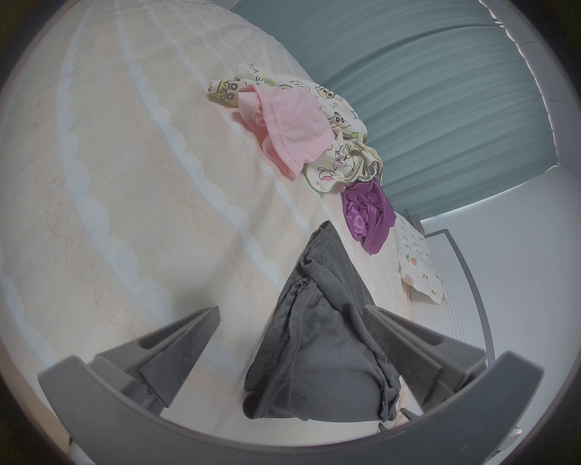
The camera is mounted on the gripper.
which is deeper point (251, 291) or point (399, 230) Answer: Point (399, 230).
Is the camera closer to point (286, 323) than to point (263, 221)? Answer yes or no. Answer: Yes.
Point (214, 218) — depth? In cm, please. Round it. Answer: ~11cm.
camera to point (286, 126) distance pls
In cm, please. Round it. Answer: ~16cm.
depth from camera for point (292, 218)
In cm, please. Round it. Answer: ~18cm.
